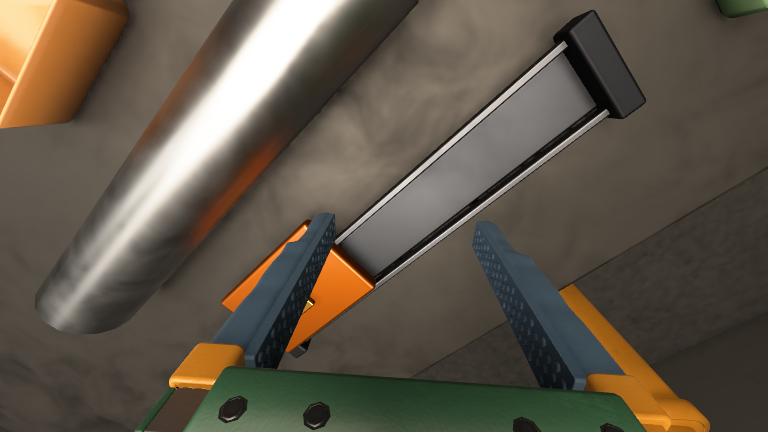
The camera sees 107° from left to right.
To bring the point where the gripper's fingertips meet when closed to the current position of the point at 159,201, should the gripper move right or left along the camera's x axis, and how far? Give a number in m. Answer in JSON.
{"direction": "left", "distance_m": 0.171}

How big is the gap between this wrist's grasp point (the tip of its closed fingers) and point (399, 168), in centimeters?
11.0

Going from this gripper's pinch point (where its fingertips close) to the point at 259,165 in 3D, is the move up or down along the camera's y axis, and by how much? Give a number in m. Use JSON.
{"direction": "up", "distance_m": 0.046}

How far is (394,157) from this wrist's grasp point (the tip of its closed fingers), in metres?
0.112

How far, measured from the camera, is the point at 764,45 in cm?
21.4

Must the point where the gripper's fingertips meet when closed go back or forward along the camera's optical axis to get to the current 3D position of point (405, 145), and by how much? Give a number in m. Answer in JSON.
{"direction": "forward", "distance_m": 0.088}

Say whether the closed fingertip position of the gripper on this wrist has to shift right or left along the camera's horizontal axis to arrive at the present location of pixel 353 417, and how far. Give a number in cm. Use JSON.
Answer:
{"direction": "left", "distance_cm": 1.7}

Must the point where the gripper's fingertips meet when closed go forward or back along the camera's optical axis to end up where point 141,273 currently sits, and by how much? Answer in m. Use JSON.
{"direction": "forward", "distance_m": 0.072}

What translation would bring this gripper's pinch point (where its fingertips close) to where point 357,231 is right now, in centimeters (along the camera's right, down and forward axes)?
(-3.8, 0.7, 11.5)

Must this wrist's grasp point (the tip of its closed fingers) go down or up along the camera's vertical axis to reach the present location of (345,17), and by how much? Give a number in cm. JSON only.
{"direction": "up", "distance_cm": 11.8}

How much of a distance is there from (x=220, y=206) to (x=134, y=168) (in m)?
0.058

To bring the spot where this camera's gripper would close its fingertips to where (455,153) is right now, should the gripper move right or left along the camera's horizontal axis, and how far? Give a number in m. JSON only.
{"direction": "right", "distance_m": 0.051}

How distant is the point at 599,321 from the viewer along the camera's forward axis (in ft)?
1.869

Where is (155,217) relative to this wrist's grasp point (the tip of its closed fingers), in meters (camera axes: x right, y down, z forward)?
(-0.179, -0.007, 0.041)

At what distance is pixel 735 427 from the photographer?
1133 mm

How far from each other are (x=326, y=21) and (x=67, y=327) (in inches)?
13.51

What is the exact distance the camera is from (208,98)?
0.172 meters

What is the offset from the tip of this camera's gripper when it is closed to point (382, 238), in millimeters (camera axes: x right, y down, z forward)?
(-13, 14, 117)

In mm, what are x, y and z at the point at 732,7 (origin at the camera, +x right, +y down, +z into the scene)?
(241, -144, 197)
